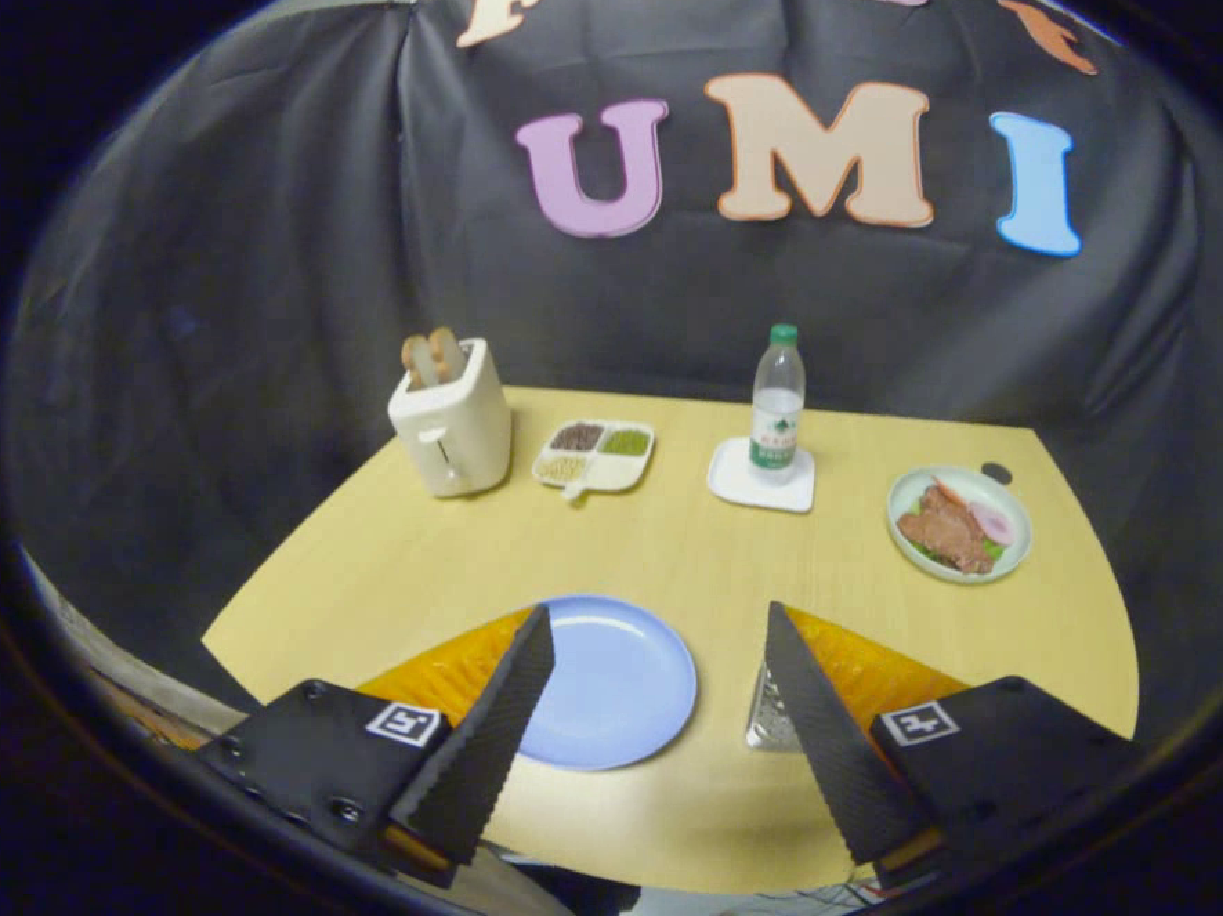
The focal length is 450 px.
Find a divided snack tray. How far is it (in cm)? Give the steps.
Location: (593, 455)
Endpoints: (536, 459), (648, 459)
Apparent size = 648 - 536 = 112 px
True size ≈ 16.2 cm
Depth = focal length * true size / apparent size = 450 * 16.2 / 112 = 65.1 cm
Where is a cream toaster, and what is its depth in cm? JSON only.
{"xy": [453, 426], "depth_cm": 52.0}
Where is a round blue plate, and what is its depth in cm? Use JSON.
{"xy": [617, 681], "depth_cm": 34.8}
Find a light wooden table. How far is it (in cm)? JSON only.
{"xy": [679, 557], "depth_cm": 48.8}
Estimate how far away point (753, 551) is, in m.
0.490
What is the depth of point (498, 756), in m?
0.073
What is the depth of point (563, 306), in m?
0.799
